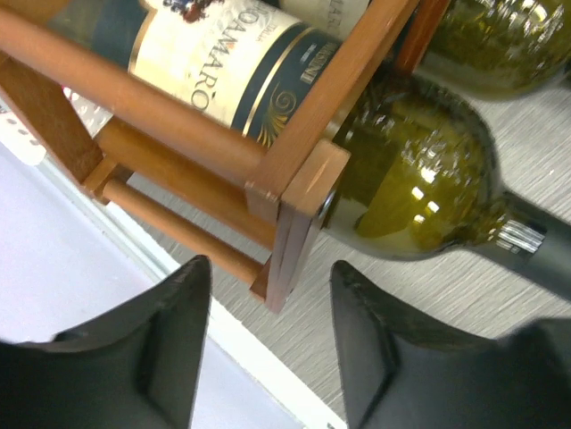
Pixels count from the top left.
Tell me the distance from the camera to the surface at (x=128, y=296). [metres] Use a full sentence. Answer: As far as I can tell, the surface at (x=128, y=296) is 0.451 m from the camera.
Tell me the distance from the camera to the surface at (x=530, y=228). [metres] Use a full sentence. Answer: As far as I can tell, the surface at (x=530, y=228) is 0.146 m from the camera.
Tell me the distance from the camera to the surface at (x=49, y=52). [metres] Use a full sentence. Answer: As far as I can tell, the surface at (x=49, y=52) is 0.107 m from the camera.
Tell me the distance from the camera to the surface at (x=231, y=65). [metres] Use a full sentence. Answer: As far as I can tell, the surface at (x=231, y=65) is 0.138 m from the camera.
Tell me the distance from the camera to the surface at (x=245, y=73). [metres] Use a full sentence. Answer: As far as I can tell, the surface at (x=245, y=73) is 0.137 m from the camera.
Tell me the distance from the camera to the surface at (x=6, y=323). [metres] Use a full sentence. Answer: As far as I can tell, the surface at (x=6, y=323) is 0.344 m from the camera.
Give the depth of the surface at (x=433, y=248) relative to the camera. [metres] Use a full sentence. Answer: The surface at (x=433, y=248) has a depth from the camera of 0.152 m.
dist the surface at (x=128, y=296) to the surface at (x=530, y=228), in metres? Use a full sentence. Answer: The straight-line distance between the surface at (x=128, y=296) and the surface at (x=530, y=228) is 0.424 m.
